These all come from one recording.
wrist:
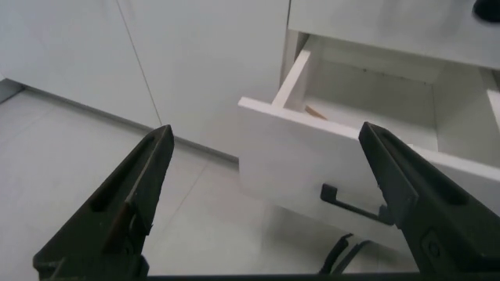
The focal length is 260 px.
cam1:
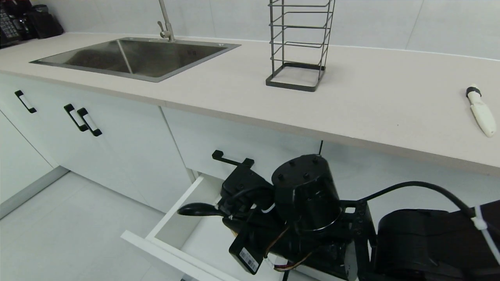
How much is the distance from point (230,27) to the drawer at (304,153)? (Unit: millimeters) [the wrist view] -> approximately 286 mm
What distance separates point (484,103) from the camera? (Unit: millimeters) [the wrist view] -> approximately 393 mm
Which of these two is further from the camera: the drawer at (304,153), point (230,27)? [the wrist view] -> point (230,27)
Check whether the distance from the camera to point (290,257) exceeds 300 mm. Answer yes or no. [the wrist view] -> yes
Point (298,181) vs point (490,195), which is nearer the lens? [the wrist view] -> point (490,195)
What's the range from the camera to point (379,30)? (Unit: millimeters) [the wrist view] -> approximately 389 mm
